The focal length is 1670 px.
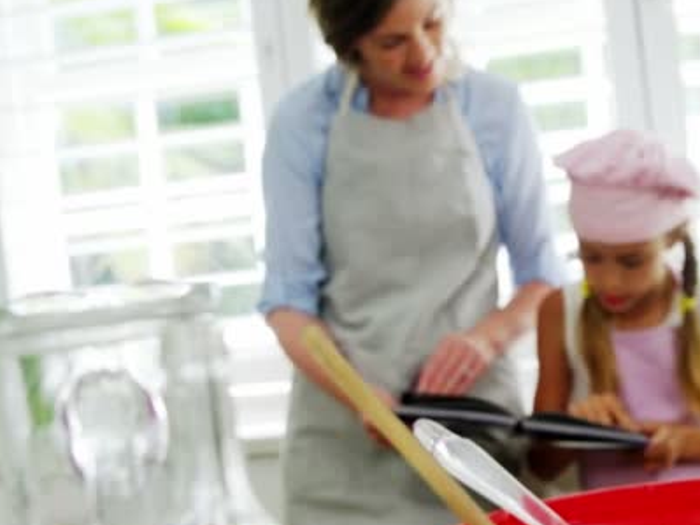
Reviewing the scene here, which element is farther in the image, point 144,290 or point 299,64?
point 299,64

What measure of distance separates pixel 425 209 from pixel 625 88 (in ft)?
3.34

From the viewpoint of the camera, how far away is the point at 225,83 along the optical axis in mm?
2939

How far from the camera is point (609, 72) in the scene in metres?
2.74

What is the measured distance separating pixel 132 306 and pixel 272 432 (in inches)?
69.7

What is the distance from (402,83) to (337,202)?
0.16m

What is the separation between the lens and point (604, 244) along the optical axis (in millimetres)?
1661

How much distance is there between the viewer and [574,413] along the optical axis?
161 cm

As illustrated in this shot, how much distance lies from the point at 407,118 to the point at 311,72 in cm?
103

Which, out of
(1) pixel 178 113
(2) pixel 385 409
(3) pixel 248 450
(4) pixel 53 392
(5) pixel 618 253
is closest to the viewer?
(2) pixel 385 409

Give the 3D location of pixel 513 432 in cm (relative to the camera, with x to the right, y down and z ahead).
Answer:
(15, 16, 157)

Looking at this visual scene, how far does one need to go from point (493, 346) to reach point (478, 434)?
0.37 feet

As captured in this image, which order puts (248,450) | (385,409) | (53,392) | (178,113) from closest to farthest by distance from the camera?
(385,409)
(53,392)
(248,450)
(178,113)

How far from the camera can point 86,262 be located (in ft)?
10.2

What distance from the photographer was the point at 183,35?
2.95 m

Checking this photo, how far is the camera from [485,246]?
1812 mm

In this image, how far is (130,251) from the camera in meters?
3.03

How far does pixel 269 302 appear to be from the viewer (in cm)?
184

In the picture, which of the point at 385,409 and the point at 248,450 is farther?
the point at 248,450

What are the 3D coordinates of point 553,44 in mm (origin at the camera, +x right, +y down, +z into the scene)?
(337, -360, 2760)

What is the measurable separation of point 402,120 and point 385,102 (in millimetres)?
31

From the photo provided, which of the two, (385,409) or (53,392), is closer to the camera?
(385,409)

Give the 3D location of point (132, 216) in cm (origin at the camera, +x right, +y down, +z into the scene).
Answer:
(-39, -8, 303)
